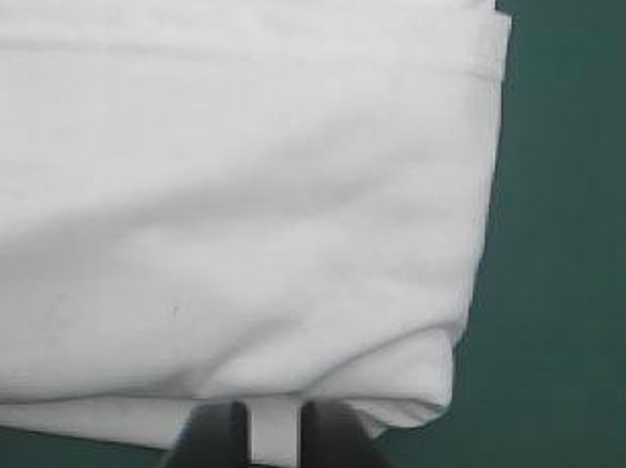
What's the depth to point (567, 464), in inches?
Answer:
Depth: 12.4in.
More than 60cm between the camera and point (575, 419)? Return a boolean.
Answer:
false
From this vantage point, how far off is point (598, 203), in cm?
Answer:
I'd estimate 32.6cm.
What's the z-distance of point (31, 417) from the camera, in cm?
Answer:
30.5cm from the camera.
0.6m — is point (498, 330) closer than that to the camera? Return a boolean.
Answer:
true
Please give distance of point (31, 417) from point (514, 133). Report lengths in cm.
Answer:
It's about 17.5cm.
